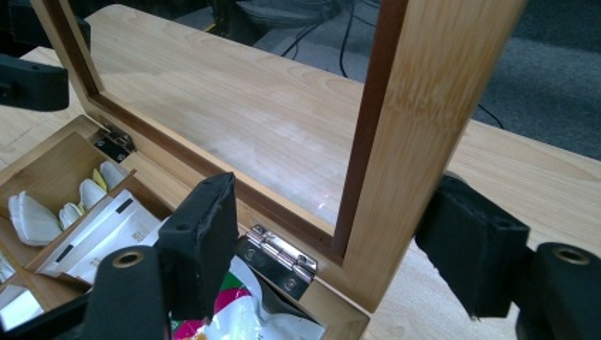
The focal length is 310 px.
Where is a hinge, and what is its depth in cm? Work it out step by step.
Pixel: (270, 255)
Edge pixels: (265, 276), (287, 243)
Apparent size = sqrt((287 - 265)^2 + (276 - 243)^2) = 40 px
Physical size: about 1.8 cm
Depth = focal length * physical size / apparent size = 310 * 1.8 / 40 = 13.9 cm
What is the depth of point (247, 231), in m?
0.148
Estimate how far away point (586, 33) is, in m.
1.268
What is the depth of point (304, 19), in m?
1.532
